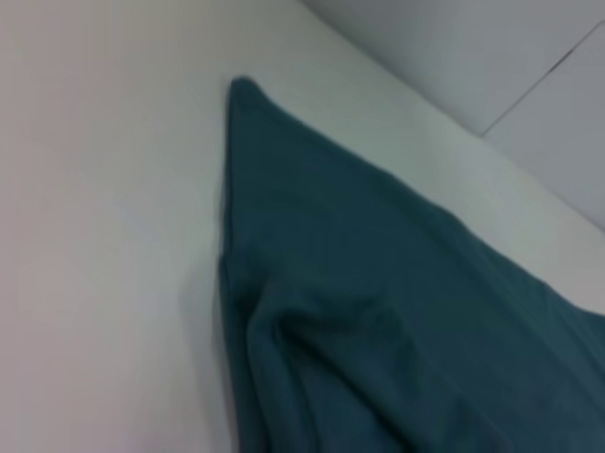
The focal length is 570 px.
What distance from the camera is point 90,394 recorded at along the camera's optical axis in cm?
20.7

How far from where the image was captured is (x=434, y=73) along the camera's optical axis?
0.88 metres

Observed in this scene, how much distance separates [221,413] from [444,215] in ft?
1.24

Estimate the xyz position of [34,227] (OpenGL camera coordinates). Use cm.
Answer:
(-10.8, 0.1, -24.1)

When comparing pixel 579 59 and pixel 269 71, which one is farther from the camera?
pixel 579 59

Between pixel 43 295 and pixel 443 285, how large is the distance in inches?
12.70

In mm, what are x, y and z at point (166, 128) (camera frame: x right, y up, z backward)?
(-80, 63, -356)

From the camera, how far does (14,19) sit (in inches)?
13.07

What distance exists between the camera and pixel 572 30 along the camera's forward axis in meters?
0.85

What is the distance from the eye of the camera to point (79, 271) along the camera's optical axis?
0.24 meters

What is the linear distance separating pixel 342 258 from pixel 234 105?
0.14 m

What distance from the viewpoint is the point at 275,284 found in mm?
312

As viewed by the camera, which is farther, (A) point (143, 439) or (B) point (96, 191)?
(B) point (96, 191)

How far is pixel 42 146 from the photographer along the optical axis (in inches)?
10.89

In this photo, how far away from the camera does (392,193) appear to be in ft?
1.70

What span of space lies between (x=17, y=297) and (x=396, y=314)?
0.24 m

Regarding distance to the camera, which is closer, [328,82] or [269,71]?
[269,71]
